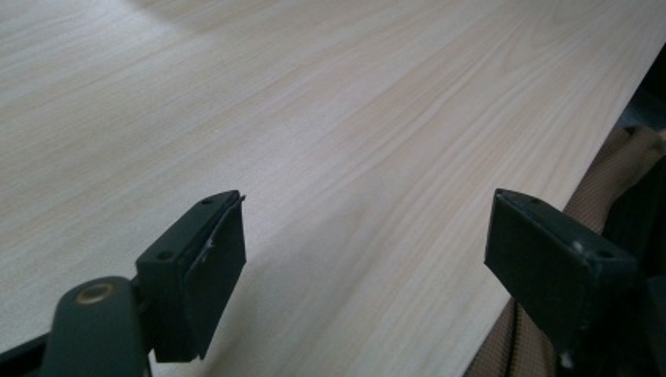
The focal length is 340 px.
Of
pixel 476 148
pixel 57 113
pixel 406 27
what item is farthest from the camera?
pixel 406 27

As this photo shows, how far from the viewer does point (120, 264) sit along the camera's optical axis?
12.0 centimetres

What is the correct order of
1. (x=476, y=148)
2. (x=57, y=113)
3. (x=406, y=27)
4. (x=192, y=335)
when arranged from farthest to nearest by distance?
(x=406, y=27), (x=476, y=148), (x=57, y=113), (x=192, y=335)

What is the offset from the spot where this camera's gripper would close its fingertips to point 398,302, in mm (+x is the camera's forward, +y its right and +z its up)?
(22, 16, -38)

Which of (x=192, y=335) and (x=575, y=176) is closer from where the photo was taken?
(x=192, y=335)

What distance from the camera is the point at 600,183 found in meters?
0.248

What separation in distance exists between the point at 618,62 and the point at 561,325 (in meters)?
0.264

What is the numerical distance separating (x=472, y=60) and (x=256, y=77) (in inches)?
5.21

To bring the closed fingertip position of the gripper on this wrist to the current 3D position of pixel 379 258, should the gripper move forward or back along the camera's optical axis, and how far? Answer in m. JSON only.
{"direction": "forward", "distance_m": 0.028}

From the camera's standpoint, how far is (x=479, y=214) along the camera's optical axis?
0.162 metres

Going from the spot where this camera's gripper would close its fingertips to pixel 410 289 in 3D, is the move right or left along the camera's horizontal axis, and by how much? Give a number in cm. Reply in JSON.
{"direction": "right", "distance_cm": 2.2}

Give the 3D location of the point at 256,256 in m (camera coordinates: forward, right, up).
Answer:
(0.131, -0.029, -0.026)

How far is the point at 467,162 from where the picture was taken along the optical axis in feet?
0.571

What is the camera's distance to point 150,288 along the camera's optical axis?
6.3 centimetres

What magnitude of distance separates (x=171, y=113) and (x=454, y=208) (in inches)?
5.32

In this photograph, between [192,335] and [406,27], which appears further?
[406,27]

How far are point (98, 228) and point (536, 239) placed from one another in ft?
0.458

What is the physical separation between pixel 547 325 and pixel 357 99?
13.1 centimetres

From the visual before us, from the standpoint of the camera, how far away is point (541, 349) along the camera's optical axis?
0.143 m

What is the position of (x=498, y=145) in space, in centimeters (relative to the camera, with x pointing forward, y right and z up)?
(18.4, 8.9, 2.4)

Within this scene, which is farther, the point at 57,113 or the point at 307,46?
the point at 307,46

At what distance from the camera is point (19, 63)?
14.4 centimetres

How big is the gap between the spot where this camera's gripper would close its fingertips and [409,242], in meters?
0.044

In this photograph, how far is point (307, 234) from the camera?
139 mm

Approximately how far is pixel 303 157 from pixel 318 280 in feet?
0.179

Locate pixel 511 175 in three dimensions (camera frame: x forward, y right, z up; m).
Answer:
(0.176, 0.092, 0.007)

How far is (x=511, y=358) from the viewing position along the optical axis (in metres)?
0.142
